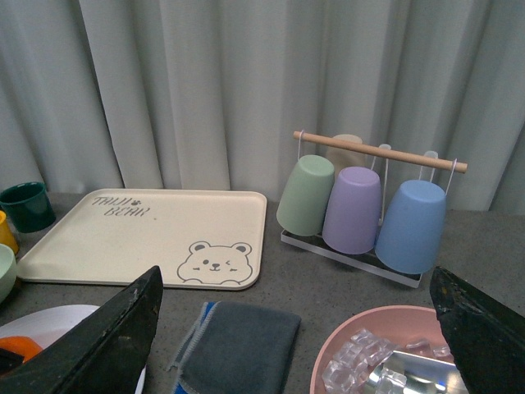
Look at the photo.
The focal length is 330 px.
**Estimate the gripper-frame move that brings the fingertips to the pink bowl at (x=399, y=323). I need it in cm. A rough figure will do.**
right by 13 cm / down by 20 cm / forward by 15 cm

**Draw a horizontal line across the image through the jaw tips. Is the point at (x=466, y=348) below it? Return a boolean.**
true

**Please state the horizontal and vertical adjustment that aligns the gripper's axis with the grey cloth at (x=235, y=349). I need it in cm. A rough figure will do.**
left by 4 cm / down by 27 cm

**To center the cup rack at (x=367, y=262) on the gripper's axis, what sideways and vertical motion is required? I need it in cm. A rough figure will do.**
right by 15 cm / down by 27 cm

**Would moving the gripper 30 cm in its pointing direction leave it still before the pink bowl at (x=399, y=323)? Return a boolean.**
false

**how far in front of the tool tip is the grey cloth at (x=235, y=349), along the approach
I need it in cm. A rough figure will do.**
17 cm

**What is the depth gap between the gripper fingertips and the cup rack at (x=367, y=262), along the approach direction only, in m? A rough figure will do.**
0.32 m

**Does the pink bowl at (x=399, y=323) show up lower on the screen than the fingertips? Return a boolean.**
true

